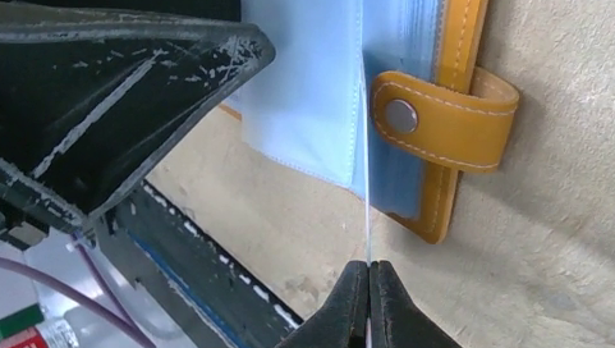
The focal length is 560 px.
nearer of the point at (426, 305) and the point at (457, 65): The point at (457, 65).
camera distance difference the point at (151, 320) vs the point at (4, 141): 31.9 cm.
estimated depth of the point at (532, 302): 16.3 cm.
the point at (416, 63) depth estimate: 15.6 cm.
